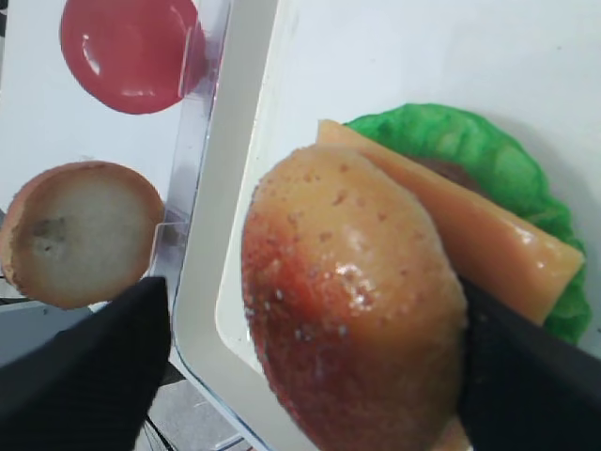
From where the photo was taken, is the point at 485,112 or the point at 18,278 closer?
the point at 485,112

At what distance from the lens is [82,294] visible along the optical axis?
0.919ft

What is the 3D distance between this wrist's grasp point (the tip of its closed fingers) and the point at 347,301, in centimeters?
2.9

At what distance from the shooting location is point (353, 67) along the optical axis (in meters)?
0.22

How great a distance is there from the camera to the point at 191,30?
260 mm

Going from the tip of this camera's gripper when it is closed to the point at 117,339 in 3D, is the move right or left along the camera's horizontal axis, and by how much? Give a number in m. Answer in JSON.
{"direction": "left", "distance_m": 0.036}

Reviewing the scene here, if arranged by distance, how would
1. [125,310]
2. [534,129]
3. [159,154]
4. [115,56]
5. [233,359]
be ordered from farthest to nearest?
1. [159,154]
2. [233,359]
3. [115,56]
4. [534,129]
5. [125,310]

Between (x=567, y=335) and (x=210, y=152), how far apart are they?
190 millimetres

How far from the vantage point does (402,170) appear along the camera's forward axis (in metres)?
0.14

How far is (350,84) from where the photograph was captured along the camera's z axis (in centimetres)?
22.0

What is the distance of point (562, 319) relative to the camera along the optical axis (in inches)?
5.24

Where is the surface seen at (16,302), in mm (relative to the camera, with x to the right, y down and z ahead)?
(-518, 165, 836)

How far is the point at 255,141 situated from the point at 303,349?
0.18m

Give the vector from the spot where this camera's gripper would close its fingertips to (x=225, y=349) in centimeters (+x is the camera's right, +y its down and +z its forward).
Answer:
(-4.8, 6.1, 16.3)

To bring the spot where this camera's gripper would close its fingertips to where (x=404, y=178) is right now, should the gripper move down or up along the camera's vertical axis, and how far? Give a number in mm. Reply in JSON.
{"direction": "up", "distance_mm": 35}

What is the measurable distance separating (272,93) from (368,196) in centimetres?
16.8

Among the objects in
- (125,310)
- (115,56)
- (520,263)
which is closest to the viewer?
(125,310)

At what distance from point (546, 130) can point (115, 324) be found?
0.498 feet

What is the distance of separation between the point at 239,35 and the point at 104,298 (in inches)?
7.11

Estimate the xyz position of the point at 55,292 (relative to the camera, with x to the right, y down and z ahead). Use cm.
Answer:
(-14.4, 4.8, 26.9)

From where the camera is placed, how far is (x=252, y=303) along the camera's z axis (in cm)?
12.2

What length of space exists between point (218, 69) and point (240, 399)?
0.18 meters

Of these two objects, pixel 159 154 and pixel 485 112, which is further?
pixel 159 154

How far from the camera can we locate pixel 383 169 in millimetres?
142

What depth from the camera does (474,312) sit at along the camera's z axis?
0.10 meters

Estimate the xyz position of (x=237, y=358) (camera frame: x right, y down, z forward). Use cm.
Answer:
(-4.0, 9.0, 28.1)
